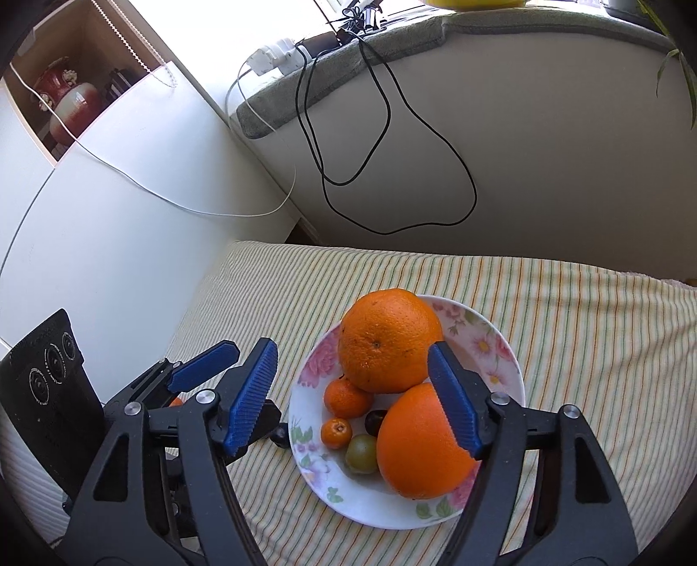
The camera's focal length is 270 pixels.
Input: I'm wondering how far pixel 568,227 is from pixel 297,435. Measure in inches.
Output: 18.4in.
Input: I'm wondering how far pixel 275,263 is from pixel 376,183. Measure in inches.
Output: 8.8in.
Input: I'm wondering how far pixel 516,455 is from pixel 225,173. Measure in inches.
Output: 23.2in.
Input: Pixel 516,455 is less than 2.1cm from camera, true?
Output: No.
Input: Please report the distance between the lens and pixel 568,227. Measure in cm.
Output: 32.3cm.
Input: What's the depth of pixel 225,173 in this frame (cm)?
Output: 48.4cm.
